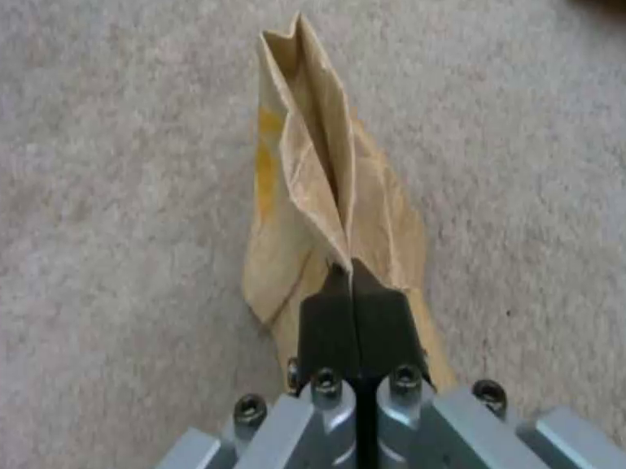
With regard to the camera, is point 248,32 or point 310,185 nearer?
point 310,185

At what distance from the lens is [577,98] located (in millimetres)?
226

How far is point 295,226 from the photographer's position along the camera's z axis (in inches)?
5.91

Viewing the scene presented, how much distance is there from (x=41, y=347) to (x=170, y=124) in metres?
0.09

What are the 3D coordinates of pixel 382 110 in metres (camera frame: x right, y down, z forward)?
(0.036, -0.049, 0.211)

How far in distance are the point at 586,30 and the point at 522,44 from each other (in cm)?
4.8

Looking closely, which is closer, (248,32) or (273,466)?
(273,466)

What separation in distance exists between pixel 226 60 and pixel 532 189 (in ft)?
0.55

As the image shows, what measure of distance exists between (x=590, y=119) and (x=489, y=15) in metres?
0.07

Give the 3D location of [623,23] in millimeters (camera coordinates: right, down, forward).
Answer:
(200, -102, 253)

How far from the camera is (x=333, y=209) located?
5.35 inches

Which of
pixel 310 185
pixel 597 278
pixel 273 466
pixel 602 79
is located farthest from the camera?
pixel 602 79

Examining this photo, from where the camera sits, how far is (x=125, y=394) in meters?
0.15

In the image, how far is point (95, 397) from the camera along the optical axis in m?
0.15

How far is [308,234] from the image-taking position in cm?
14.6

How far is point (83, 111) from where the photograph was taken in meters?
0.20

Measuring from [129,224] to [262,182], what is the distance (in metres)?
0.06

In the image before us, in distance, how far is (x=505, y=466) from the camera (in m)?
0.06

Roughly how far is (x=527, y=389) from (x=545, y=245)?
5.6cm

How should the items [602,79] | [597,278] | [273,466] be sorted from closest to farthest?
[273,466] → [597,278] → [602,79]

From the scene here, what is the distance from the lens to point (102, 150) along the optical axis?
0.619 ft

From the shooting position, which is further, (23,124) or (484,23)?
(484,23)

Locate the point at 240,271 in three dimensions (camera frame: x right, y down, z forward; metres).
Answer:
(-0.031, 0.012, 0.171)
